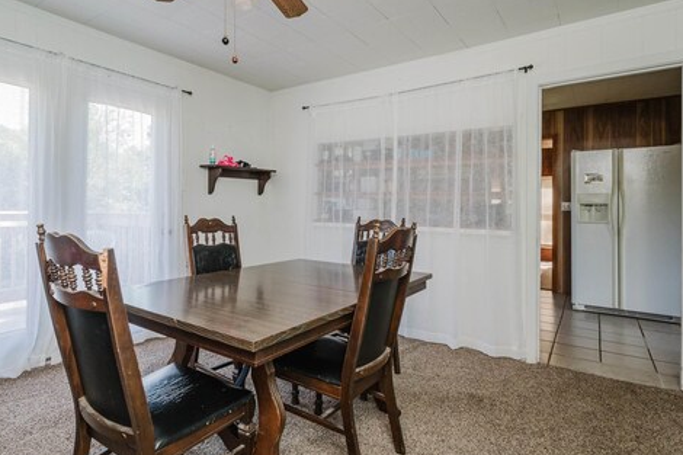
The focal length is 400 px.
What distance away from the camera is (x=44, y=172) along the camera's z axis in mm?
2462

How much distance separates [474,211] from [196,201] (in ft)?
7.89

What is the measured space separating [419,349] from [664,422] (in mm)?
1440

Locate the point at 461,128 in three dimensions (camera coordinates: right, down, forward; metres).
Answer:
(0.96, -0.82, 3.42)

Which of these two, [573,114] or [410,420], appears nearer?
[410,420]

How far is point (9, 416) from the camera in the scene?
79.5 inches

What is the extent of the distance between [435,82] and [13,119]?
3191mm

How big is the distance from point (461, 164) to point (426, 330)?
56.5 inches

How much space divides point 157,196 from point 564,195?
4883 mm

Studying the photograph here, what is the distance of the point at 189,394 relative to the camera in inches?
57.6

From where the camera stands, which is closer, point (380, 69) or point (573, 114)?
point (380, 69)

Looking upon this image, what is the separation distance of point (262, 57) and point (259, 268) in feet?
6.31

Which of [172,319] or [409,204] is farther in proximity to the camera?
[409,204]

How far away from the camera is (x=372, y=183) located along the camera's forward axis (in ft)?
12.5

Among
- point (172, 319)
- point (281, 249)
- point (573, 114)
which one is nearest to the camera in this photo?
point (172, 319)

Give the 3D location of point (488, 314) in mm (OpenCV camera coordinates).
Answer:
(1126, 669, 3386)

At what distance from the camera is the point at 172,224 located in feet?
10.9

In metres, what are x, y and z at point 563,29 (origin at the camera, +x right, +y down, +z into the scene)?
(1.56, -1.42, 3.01)

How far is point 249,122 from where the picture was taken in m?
4.20

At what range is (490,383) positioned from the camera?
281 cm

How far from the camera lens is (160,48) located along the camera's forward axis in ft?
10.2

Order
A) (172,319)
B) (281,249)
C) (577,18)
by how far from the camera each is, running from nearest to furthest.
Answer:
(172,319) → (577,18) → (281,249)

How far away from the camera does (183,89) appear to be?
11.2 ft
